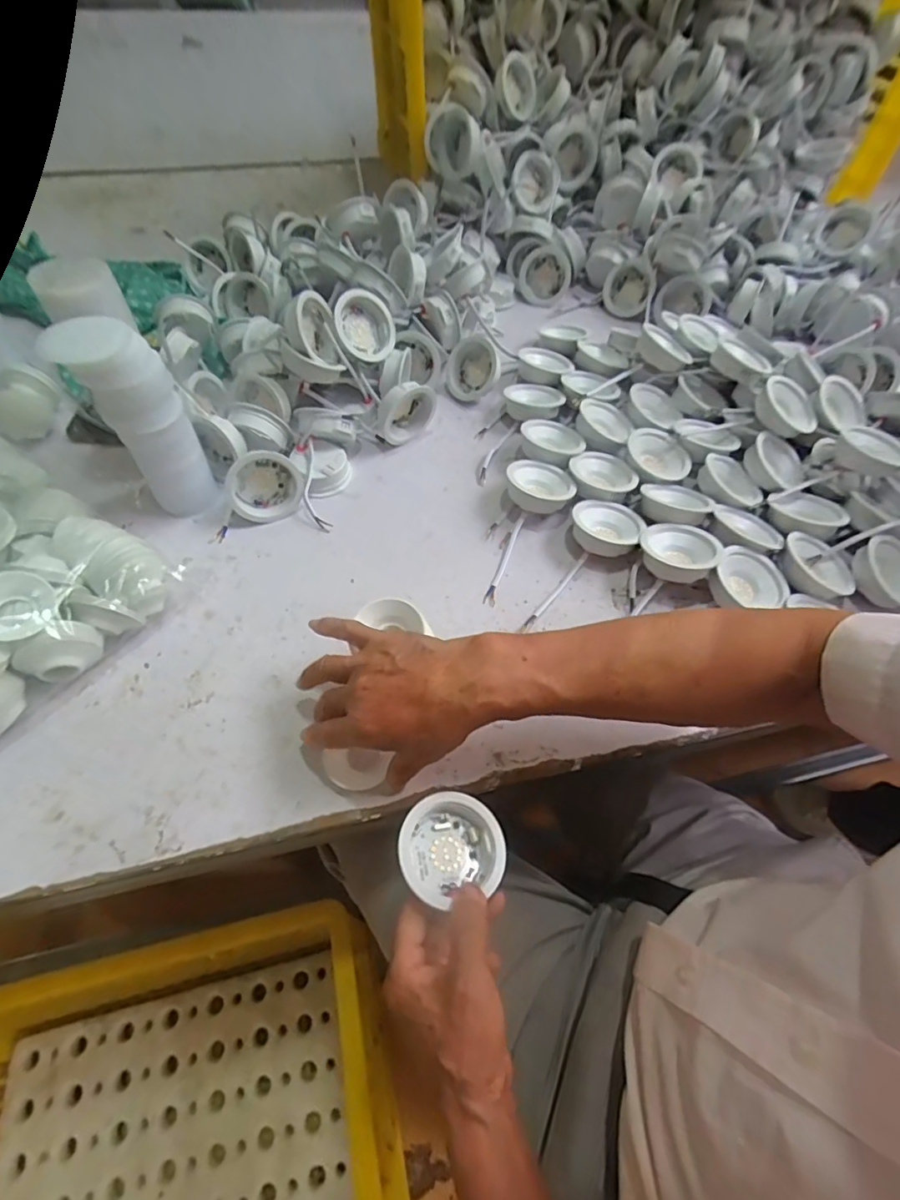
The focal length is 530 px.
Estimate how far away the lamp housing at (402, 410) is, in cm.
58.2
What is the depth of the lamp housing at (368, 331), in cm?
58.5
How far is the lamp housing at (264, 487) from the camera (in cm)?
52.0
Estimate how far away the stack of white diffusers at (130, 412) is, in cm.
46.8
